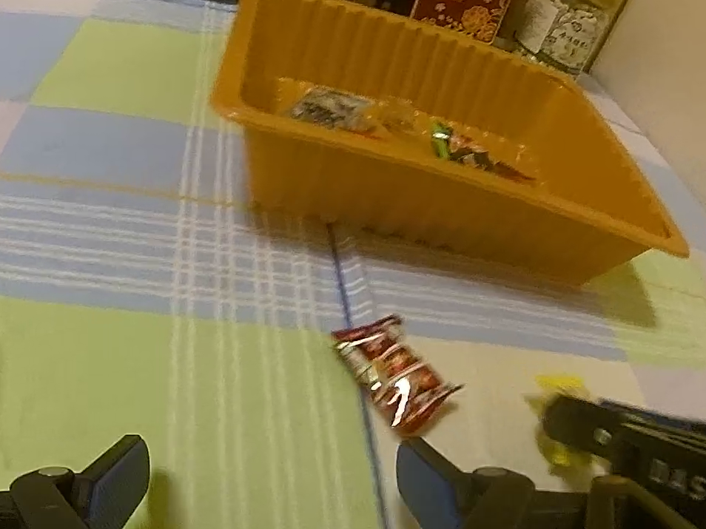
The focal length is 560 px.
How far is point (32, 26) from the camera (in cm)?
35.6
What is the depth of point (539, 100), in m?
0.381
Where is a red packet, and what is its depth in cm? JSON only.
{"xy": [406, 389], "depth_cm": 21.0}
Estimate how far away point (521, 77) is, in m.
0.372
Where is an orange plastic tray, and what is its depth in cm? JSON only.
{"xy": [591, 211], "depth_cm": 23.9}
